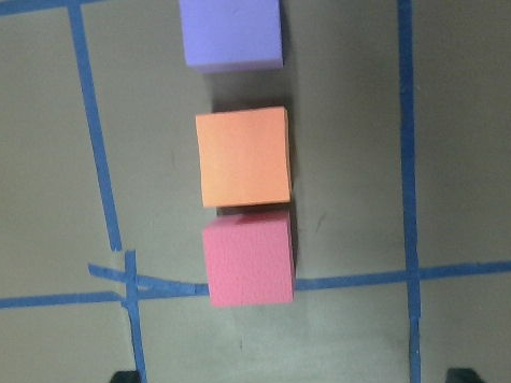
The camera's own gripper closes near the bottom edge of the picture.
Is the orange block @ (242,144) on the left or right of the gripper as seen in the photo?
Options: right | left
left
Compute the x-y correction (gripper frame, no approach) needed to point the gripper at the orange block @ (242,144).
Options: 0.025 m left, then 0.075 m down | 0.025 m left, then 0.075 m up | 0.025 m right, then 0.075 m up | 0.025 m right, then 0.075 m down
0.025 m left, then 0.075 m up
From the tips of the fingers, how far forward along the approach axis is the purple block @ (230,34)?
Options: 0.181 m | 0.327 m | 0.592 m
0.181 m
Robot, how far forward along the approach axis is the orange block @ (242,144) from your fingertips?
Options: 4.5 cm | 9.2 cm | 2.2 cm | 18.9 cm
18.9 cm
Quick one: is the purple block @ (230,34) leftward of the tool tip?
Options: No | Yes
Yes
